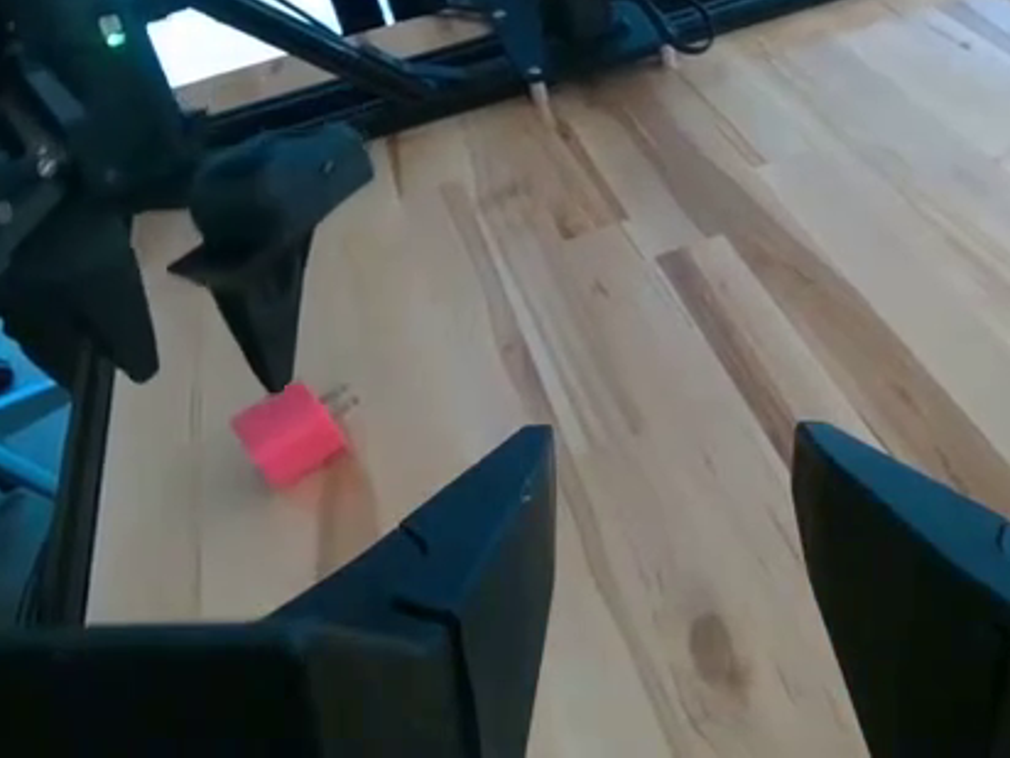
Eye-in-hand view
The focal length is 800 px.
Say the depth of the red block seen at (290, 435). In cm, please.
37.7 cm
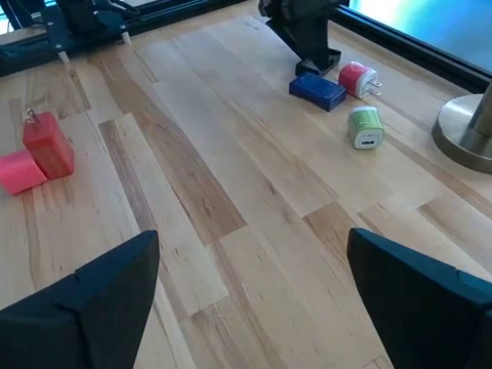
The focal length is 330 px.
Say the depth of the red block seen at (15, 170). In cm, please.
33.2 cm
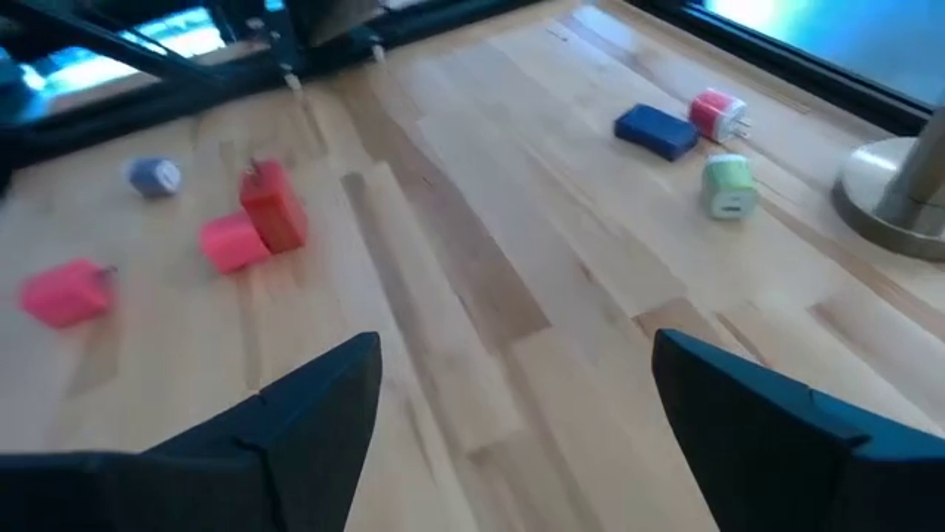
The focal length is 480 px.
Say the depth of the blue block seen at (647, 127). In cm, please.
39.3 cm
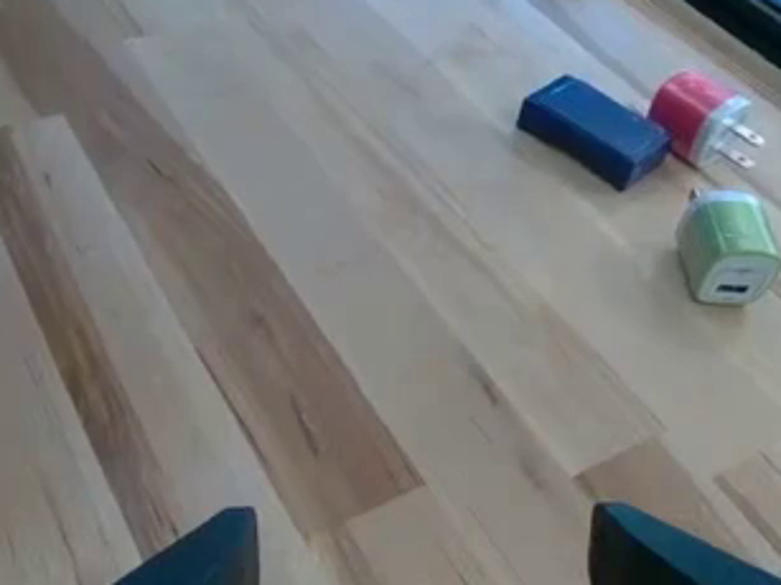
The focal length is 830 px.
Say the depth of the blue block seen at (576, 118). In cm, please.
36.9 cm
